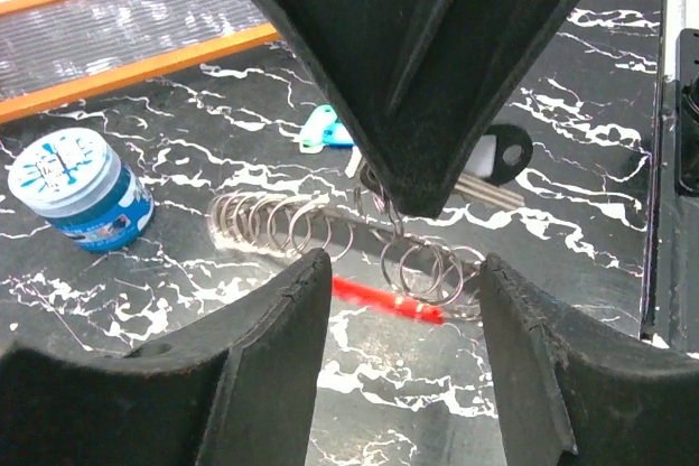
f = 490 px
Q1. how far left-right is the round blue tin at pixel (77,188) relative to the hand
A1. Left: 21.5 cm.

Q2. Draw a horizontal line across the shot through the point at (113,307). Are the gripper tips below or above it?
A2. Above.

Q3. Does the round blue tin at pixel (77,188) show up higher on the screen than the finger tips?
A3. Yes.

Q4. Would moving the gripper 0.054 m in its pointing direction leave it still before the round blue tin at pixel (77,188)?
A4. Yes.

